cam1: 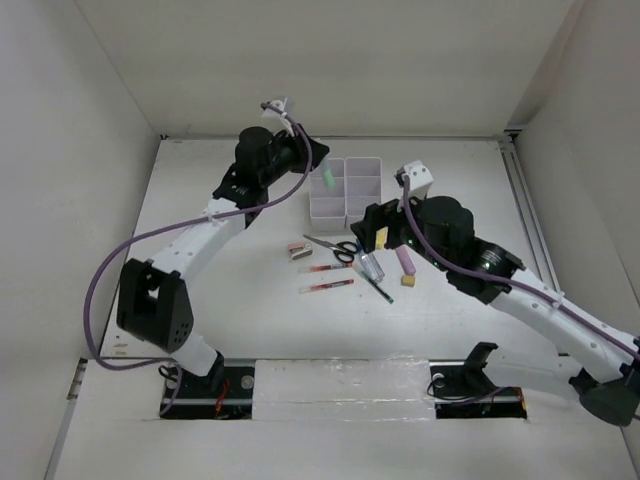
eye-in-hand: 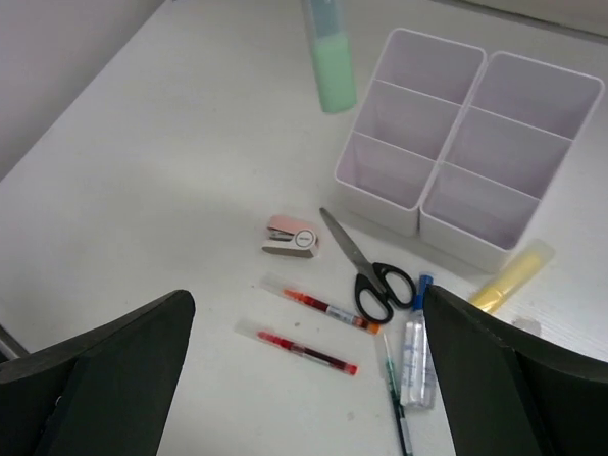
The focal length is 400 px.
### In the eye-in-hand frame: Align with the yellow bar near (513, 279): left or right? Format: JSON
{"result": "right"}

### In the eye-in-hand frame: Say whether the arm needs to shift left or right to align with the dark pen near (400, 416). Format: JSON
{"result": "right"}

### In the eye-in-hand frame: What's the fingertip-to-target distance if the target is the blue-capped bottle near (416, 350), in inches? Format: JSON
{"result_in": 11.0}

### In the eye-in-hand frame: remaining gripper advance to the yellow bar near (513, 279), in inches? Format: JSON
{"result_in": 6.0}

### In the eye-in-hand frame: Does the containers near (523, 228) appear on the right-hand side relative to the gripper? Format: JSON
{"result": true}

